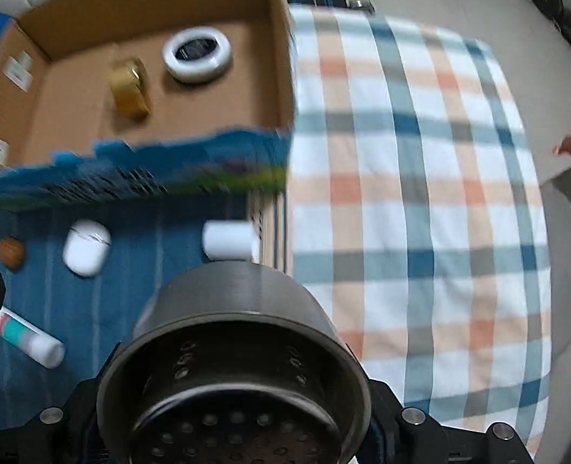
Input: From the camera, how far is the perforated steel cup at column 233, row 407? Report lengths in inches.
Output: roughly 2.4 inches
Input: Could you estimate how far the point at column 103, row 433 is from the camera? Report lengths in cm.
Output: roughly 6.4 centimetres
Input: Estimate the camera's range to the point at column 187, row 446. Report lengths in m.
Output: roughly 0.060 metres
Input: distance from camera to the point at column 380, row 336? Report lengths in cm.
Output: roughly 29.5 centimetres
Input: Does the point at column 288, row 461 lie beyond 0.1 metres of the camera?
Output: nope
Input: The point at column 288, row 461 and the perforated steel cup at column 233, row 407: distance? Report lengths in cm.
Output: roughly 2.3 centimetres
